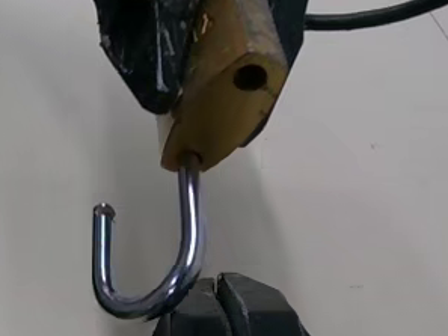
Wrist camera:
(1) Say the depth of the small golden-brass padlock at [224, 59]. Measure in millimetres. A rough figure will do. Answer in a sentence.
Solution: I'd say 85 millimetres.
(2) What is the depth separation between the spot at [24, 326] and the spot at [46, 80], the farther of the two? Measure in millimetres. A rough figure will do. Answer in a sentence.
Solution: My estimate is 87 millimetres.
(3) How far does the spot at [77, 159] lie from the point of view of this shot? Measure in millimetres. A rough figure will do. Tell me briefly.
Solution: 258 millimetres from the camera.
(4) What's the distance between the small golden-brass padlock at [224, 59] and the spot at [46, 80]? Measure in millimetres. A rough figure will do. Tell me briefly.
Solution: Looks like 218 millimetres.
(5) As seen in the photo, which lies farther from the camera: the spot at [17, 115] or the spot at [278, 319]? Answer in a sentence.
Solution: I think the spot at [17, 115].
(6) is the spot at [23, 318] nearer to camera compared to the spot at [190, 146]
Answer yes or no.
Solution: No.
